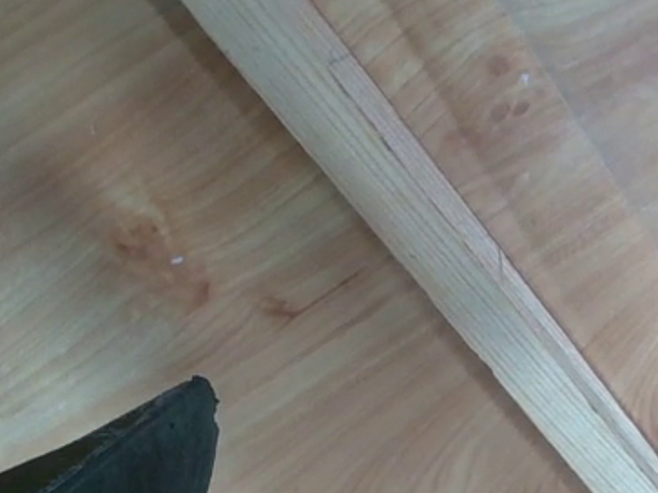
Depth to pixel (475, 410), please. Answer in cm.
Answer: It's about 20.8 cm away.
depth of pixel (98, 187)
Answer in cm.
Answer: I'd say 18.5 cm.
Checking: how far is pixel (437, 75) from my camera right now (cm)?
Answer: Estimated at 18.3 cm.
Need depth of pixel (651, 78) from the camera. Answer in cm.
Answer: 18.7 cm, roughly.
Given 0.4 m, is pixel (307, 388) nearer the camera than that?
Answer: yes
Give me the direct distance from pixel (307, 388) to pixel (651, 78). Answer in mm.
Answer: Estimated: 116 mm.
